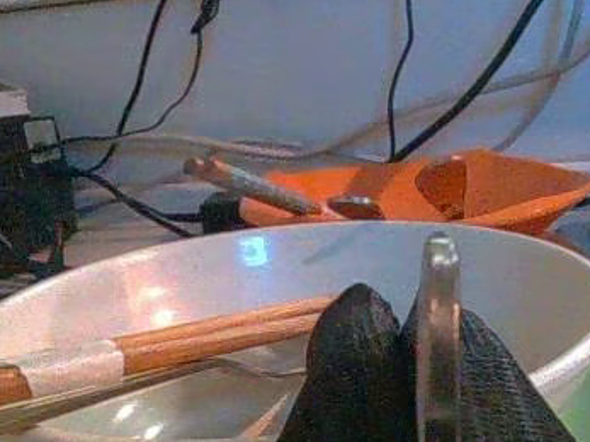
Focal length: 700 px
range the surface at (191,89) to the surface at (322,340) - 527 millimetres
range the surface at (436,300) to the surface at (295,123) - 504 millimetres
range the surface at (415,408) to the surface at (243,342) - 105 millimetres
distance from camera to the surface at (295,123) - 565 millimetres
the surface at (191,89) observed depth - 586 millimetres
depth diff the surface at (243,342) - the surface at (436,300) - 100 millimetres
